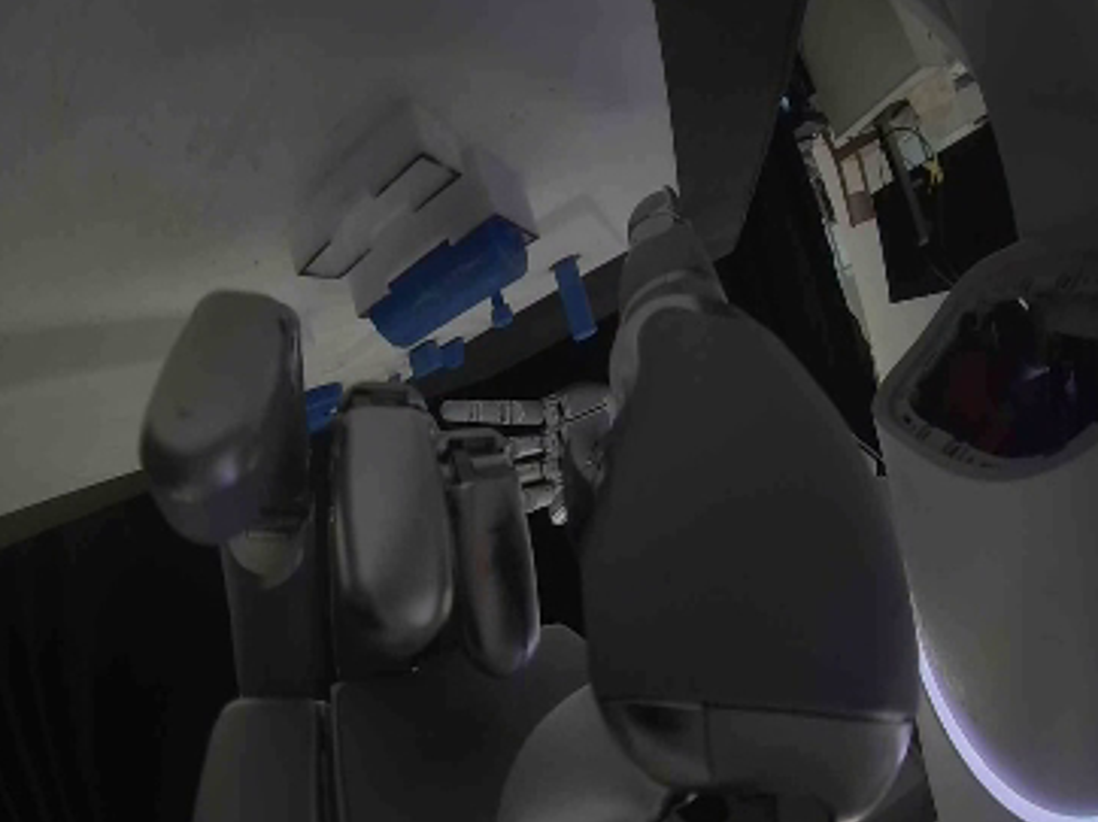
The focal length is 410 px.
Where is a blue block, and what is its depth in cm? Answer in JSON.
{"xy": [450, 277], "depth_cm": 13.1}
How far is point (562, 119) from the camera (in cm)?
12.5
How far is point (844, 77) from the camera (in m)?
0.76
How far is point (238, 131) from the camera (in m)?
0.07
